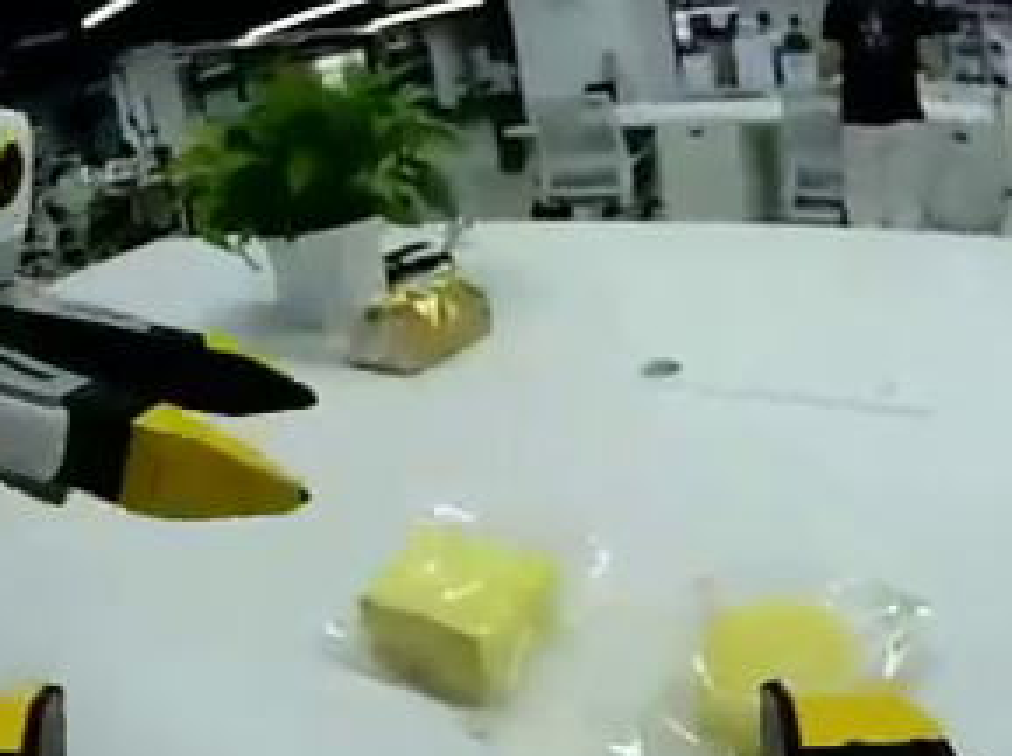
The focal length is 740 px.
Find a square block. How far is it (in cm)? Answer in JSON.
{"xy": [460, 603], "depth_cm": 34.9}
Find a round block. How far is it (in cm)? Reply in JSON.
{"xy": [775, 659], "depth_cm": 26.9}
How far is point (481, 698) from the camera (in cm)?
33.8
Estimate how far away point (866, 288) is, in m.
0.74
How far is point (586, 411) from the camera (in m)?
0.61
